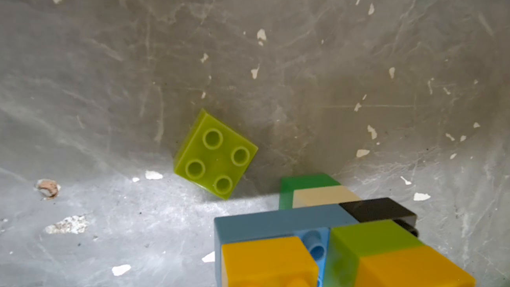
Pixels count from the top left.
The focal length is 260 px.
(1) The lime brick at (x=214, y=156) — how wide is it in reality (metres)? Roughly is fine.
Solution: approximately 0.03 metres
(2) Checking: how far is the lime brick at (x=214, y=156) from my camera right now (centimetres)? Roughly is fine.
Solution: approximately 13 centimetres
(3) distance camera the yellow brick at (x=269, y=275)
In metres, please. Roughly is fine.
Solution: approximately 0.09 metres
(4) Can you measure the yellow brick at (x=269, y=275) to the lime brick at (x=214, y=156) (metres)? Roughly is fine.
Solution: approximately 0.06 metres
